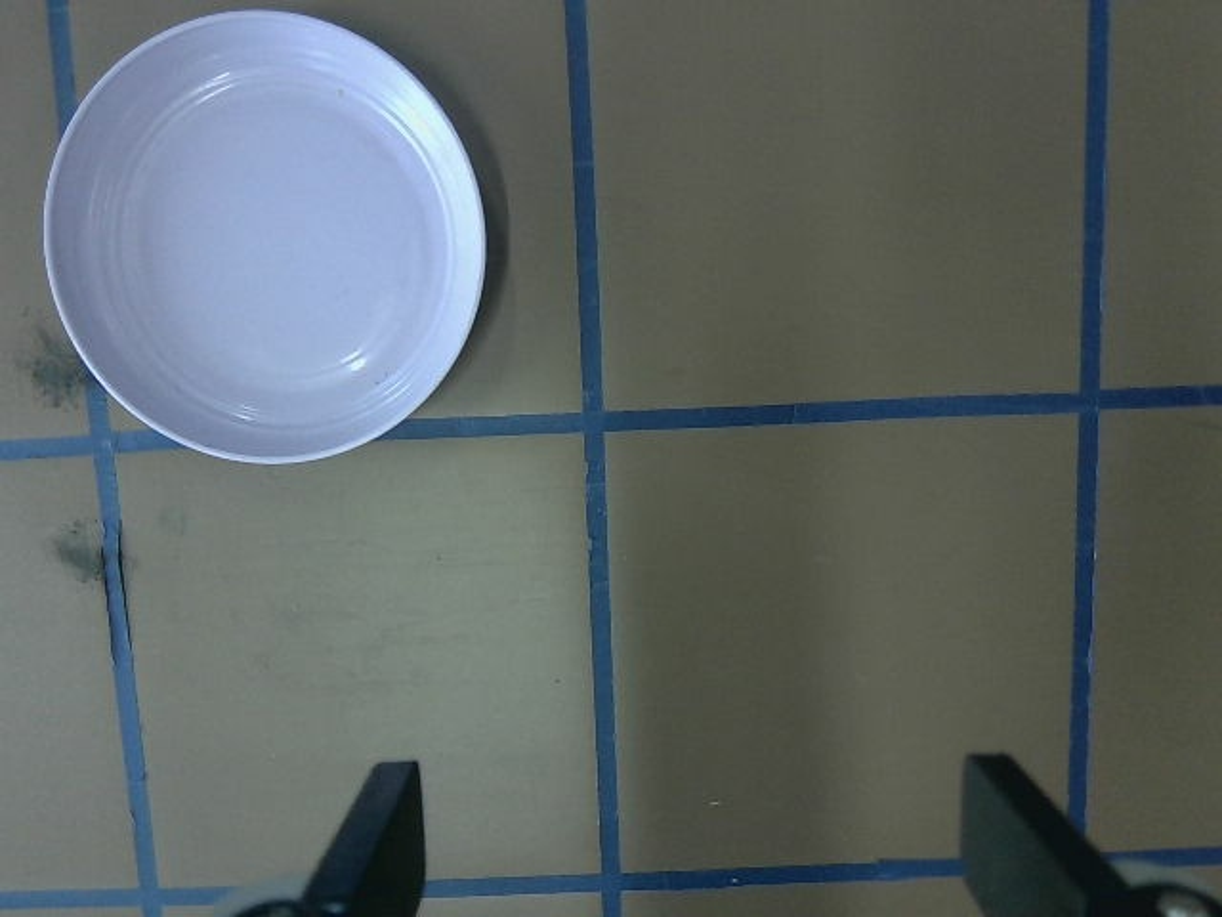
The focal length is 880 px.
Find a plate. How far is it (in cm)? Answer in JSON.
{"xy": [264, 218], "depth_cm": 41.3}
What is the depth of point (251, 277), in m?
0.416
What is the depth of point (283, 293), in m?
0.417
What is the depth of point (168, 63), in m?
0.390
